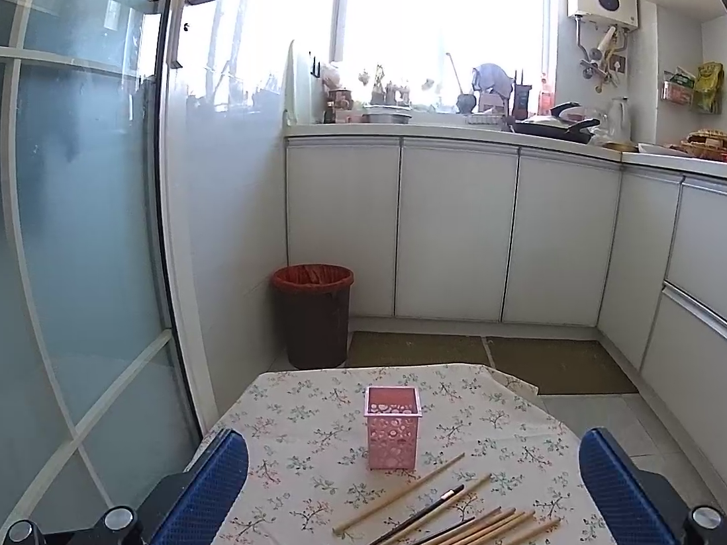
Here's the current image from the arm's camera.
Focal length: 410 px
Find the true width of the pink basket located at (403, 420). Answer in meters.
Around 0.067 m.
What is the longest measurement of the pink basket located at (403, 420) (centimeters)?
Around 12.1 cm.
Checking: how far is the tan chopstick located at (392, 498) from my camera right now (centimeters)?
Around 50.8 cm.
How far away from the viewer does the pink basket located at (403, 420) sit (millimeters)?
Around 528 mm.
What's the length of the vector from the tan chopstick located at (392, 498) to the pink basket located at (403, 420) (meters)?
Around 0.108 m.
